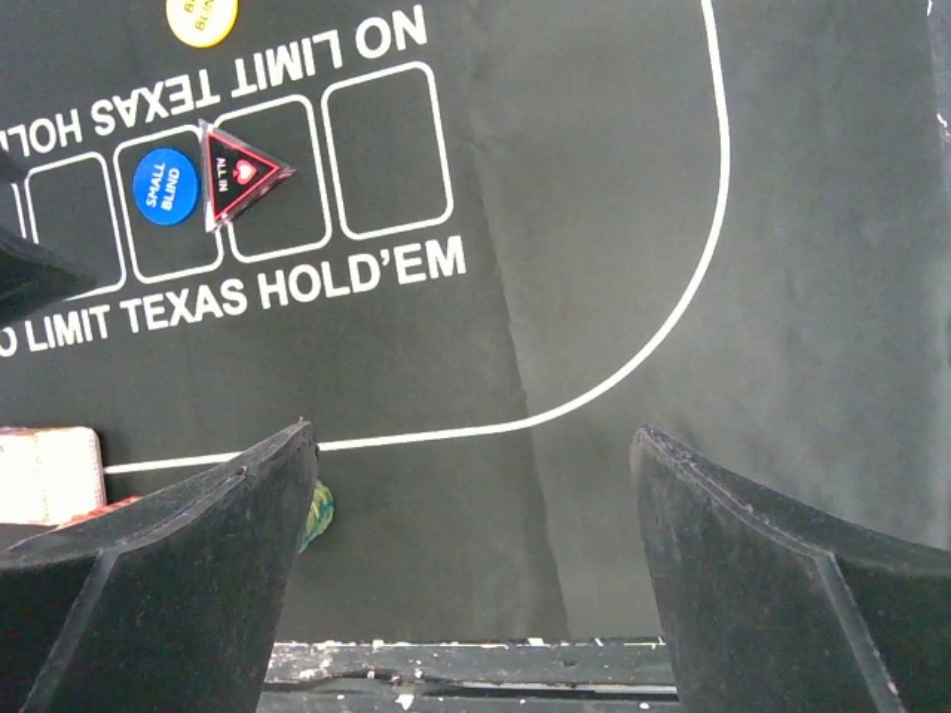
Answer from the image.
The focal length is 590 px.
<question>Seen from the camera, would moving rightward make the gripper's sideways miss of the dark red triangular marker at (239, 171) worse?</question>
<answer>yes</answer>
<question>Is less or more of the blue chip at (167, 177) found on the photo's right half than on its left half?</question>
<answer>less</answer>
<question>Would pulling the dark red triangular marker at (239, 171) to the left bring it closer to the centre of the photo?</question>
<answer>no</answer>
